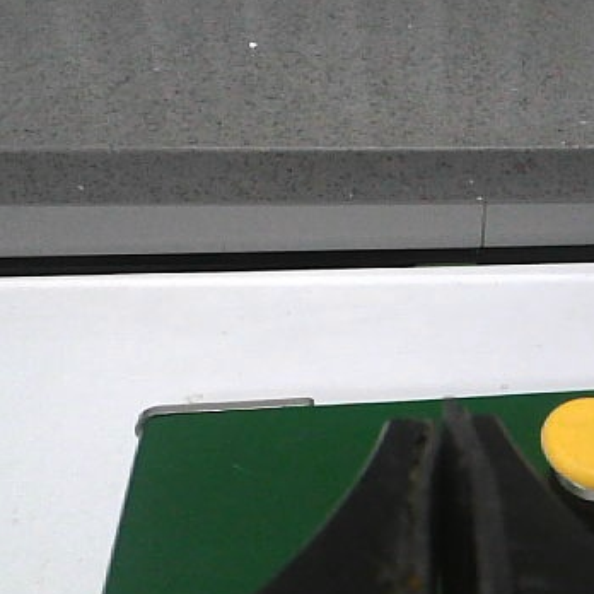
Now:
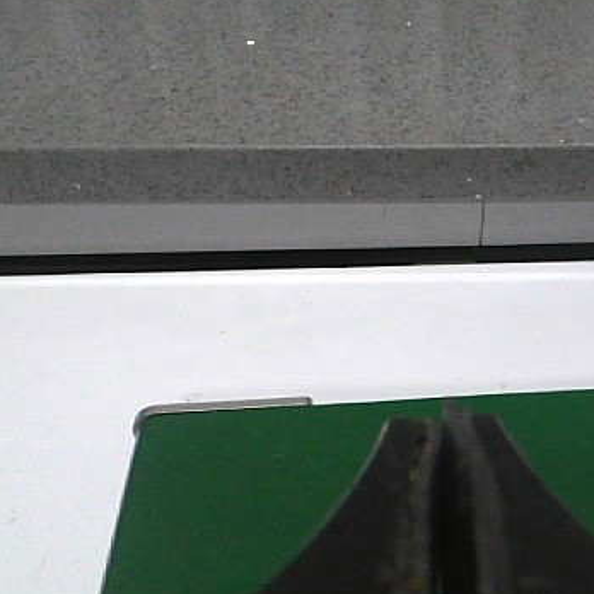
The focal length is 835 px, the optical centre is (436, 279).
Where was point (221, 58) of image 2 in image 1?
[223, 60]
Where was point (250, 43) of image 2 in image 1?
[252, 45]
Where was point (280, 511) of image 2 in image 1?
[282, 511]
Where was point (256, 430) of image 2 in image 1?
[258, 431]
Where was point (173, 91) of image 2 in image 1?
[175, 93]
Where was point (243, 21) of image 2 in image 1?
[246, 23]
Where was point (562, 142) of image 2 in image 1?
[564, 144]
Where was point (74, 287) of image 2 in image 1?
[76, 288]
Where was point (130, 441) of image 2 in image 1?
[132, 442]
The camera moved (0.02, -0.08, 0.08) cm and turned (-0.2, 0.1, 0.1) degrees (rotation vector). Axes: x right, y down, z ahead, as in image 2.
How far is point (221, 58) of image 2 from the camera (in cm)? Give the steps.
Match in image 1: (223, 60)
Lens distortion: small
Corrected for the turn = (223, 60) rotated by (0.2, -0.1, -0.1) degrees = (221, 57)
Parallax in y = 57 - 58 = -1 px, too small to triangulate
Estimated depth ~ 60.5 cm
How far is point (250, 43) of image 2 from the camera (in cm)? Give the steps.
Match in image 1: (252, 45)
Lens distortion: small
Corrected for the turn = (252, 45) rotated by (0.2, -0.1, -0.1) degrees = (250, 42)
Parallax in y = 42 - 43 = -1 px, too small to triangulate
Estimated depth ~ 62.6 cm
